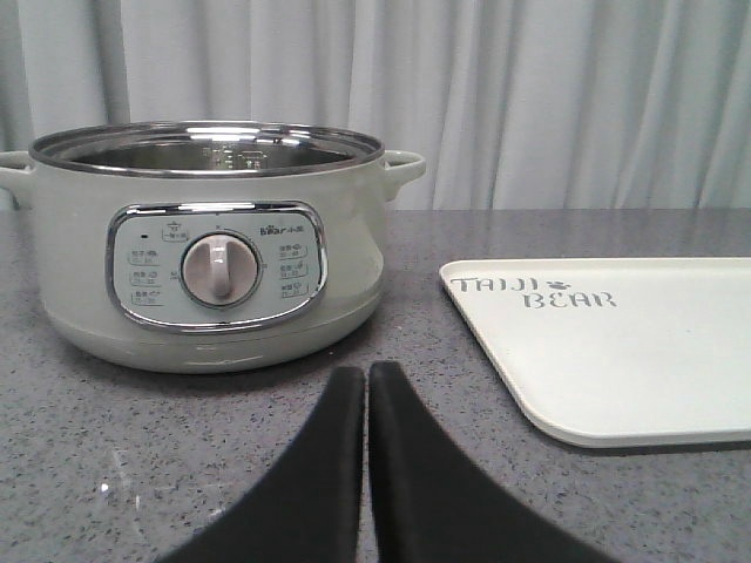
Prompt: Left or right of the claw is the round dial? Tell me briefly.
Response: The lateral correction needed for the round dial is to the left.

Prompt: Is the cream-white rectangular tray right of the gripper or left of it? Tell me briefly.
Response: To bring the tool in line with the cream-white rectangular tray, nudge it right.

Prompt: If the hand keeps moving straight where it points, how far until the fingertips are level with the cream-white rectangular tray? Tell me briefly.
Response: The approach depth from the fingertips to the cream-white rectangular tray is about 0.251 m.

